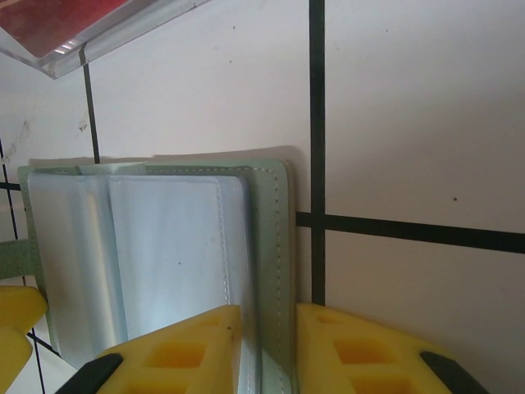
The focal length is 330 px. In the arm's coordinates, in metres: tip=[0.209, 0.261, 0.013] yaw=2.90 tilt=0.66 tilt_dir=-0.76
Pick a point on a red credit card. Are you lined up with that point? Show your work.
Red credit card: pixel (43, 25)
Spot straight below the gripper: (269, 320)
Gap right in the picture ~ -0.079 m
Gap up in the picture ~ 0.093 m
Picture right, in the arm's axes = (cos(yaw), sin(yaw)) = (cos(2.90), sin(2.90)) = (-0.971, 0.239)
Picture up, in the arm's axes = (-sin(yaw), cos(yaw)) = (-0.239, -0.971)
Move = gap right * picture right + gap up * picture up = -0.079 * (-0.971, 0.239) + 0.093 * (-0.239, -0.971) = (0.054, -0.109) m
Target = tip + move = (0.209, 0.261) + (0.054, -0.109) = (0.263, 0.152) m
Distance to move = sqrt(0.054**2 + (-0.109)**2) = 0.122 m
Lined up (within 0.02 m)? 0.122 >= 0.02, so no
